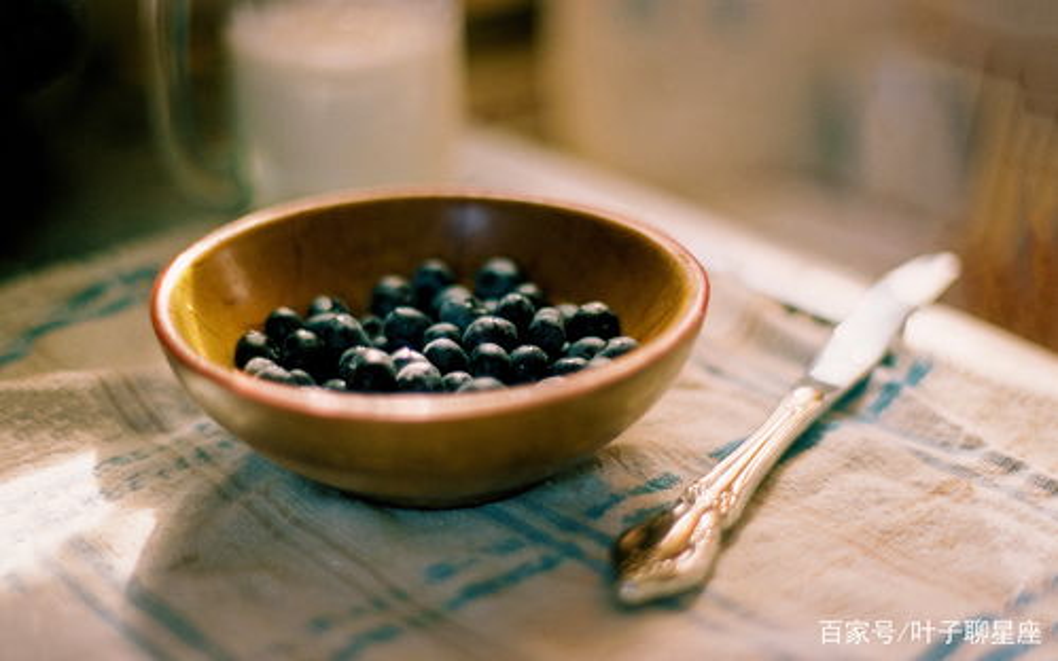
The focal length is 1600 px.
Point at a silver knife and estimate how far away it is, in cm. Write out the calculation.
Pixel: (741, 473)
Endpoints: (622, 600), (944, 253)
Size in the image = sqrt((944 - 622)^2 + (600 - 253)^2) = 473 px
True size ≈ 12.8 cm
Distance = focal length * true size / size in the image = 1600 * 12.8 / 473 = 43.3 cm
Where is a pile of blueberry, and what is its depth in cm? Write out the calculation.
Pixel: (435, 337)
Endpoints: (236, 346), (618, 325)
Size in the image = sqrt((618 - 236)^2 + (346 - 325)^2) = 383 px
True size ≈ 10.7 cm
Distance = focal length * true size / size in the image = 1600 * 10.7 / 383 = 44.7 cm
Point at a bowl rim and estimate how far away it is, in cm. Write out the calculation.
Pixel: (418, 401)
Endpoints: (155, 325), (702, 316)
Size in the image = sqrt((702 - 155)^2 + (325 - 316)^2) = 547 px
True size ≈ 13.1 cm
Distance = focal length * true size / size in the image = 1600 * 13.1 / 547 = 38.3 cm
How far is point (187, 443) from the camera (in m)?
0.468
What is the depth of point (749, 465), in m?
0.434
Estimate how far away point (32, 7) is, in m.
0.554
